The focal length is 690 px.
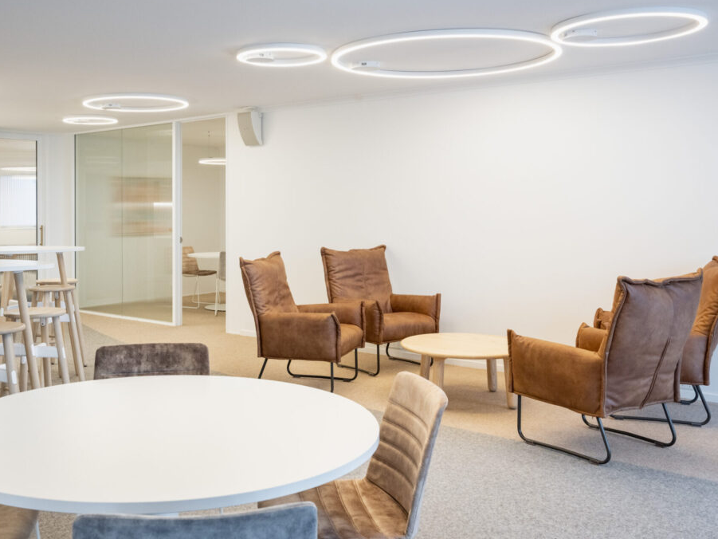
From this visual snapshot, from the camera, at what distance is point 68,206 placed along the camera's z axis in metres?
9.78

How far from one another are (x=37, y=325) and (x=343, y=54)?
11.8ft

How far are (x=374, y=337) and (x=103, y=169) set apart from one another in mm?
5357

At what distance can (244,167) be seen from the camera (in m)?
7.53

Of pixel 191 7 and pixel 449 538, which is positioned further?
pixel 191 7

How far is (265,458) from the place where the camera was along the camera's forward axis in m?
1.59

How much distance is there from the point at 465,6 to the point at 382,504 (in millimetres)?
2833

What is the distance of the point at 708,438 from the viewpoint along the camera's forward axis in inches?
161

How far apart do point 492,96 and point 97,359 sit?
14.2 ft

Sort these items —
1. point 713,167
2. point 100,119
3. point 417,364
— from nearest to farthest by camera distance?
point 713,167
point 417,364
point 100,119

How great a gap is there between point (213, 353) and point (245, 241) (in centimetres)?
156

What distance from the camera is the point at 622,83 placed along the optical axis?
17.3ft

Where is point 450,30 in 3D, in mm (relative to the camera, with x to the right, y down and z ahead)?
(573, -1492, 4301)

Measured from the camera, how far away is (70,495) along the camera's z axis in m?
1.37

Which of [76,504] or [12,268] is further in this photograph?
[12,268]

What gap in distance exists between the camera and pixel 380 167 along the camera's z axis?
6556 millimetres

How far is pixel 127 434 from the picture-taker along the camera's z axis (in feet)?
5.74

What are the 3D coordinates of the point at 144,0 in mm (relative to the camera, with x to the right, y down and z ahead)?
(-1134, -1423, 3660)

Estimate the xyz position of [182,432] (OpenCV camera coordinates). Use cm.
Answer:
(-45, 42, 178)

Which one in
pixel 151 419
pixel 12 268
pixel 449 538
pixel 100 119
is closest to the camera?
pixel 151 419

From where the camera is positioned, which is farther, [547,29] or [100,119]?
[100,119]

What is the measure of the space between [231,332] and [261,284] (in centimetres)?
271

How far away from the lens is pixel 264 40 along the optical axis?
4503 mm
